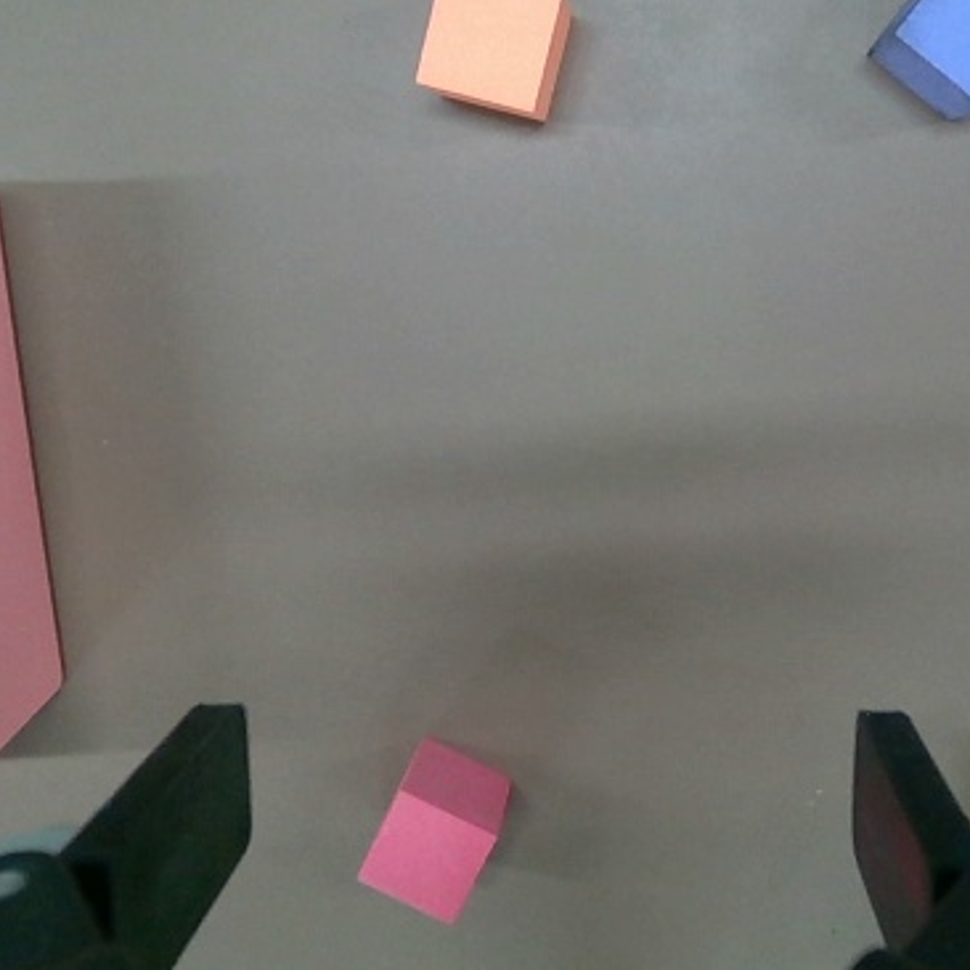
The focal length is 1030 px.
(1) how wide would u say the red block is
Reply in plain English.
Solution: In reality, the red block is 6.0cm wide.
(2) How far away from the viewer does the red block sit? Reply in plain English.
Solution: The range from the camera to the red block is 55.2cm.
